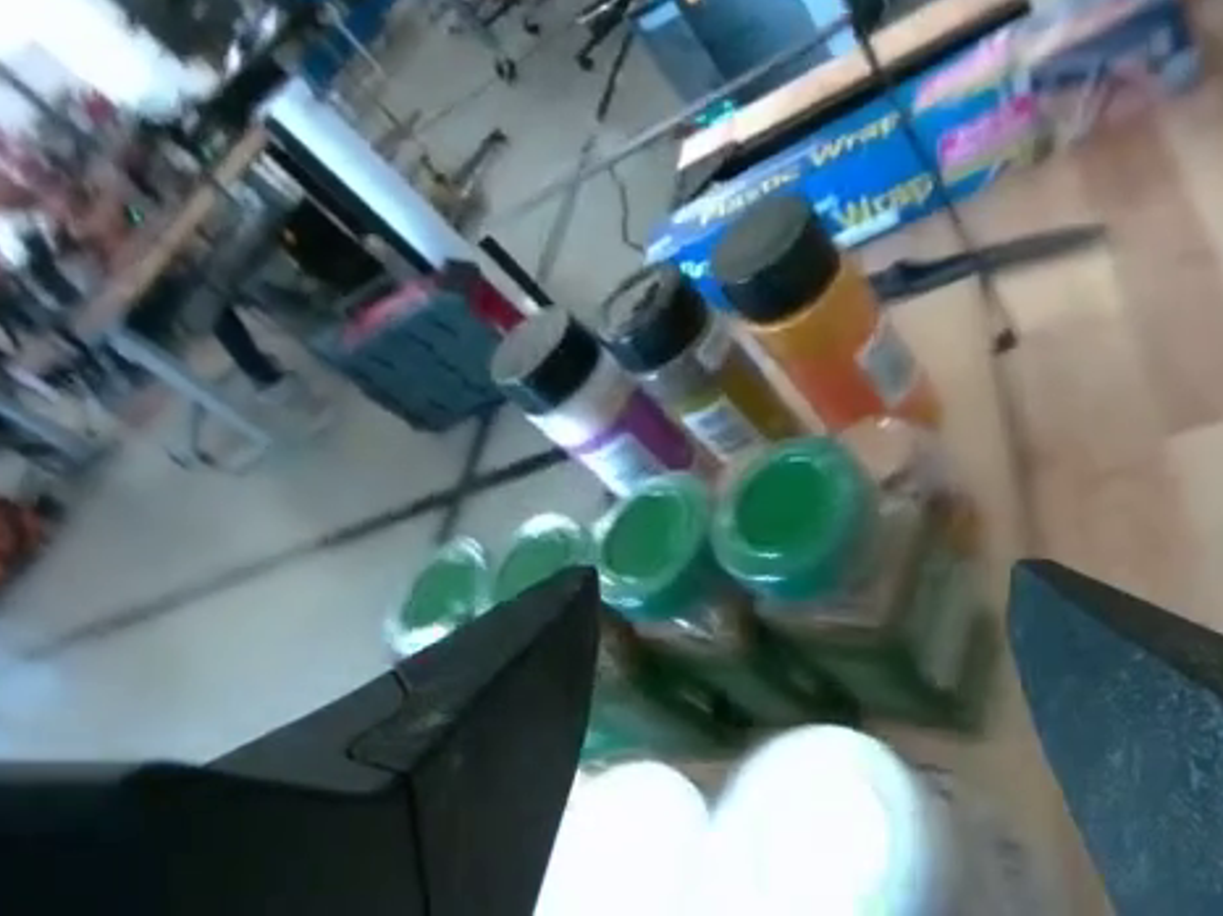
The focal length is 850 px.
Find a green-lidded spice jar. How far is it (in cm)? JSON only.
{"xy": [665, 583], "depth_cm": 22.7}
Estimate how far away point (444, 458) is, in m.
2.55
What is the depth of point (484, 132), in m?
4.38
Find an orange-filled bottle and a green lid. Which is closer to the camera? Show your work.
Orange-filled bottle: at (799, 295), depth ≈ 29.9 cm
Green lid: at (793, 518), depth ≈ 21.5 cm
Compare the depths: 21.5 < 29.9
Closer: green lid
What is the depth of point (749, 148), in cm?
68.7
